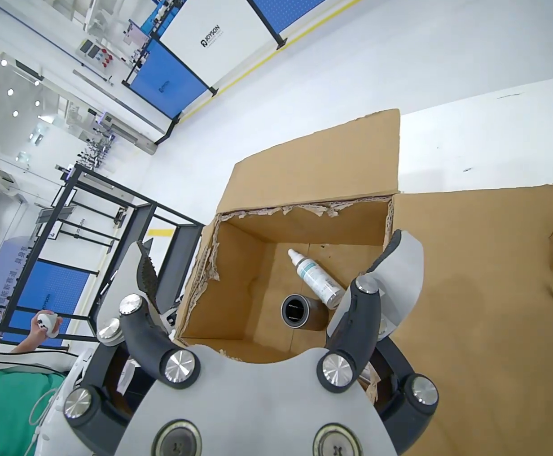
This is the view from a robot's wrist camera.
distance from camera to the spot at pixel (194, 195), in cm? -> 248.2cm.
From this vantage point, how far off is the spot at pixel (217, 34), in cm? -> 264.1cm.
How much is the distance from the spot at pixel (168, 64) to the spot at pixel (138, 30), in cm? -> 78.8cm.
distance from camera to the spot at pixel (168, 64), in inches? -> 125.7in.
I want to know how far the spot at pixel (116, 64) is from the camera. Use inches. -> 135.1in.
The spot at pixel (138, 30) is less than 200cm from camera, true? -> No.
